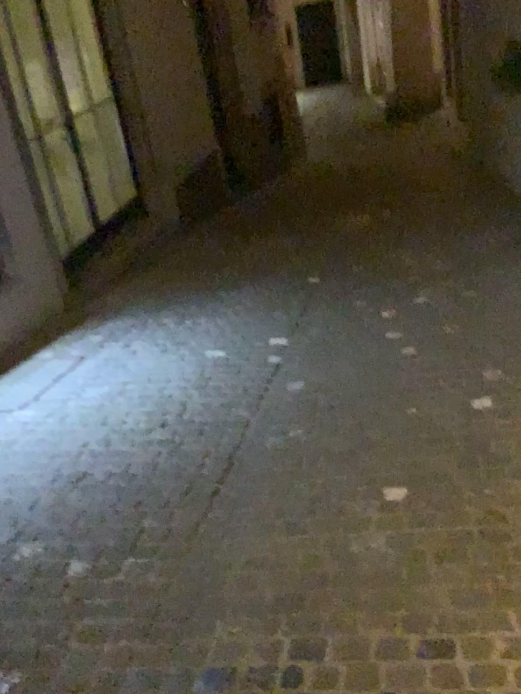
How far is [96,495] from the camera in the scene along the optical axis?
336cm

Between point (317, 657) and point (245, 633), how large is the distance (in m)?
0.25

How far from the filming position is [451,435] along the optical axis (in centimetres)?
339

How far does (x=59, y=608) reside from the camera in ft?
8.74

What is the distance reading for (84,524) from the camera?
10.4ft

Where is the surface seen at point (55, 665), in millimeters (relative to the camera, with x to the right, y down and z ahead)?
(-561, 875, 2408)

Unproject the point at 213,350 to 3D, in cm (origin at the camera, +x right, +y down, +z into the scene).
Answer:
(-27, 2, 493)

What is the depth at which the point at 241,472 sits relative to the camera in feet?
11.2

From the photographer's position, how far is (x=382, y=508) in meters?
2.95

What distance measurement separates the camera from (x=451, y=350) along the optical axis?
4.32m

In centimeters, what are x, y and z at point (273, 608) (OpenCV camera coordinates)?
(4, 76, 250)

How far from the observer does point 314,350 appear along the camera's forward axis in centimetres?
470

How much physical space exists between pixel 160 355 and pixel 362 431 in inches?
67.5

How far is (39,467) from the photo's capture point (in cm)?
367
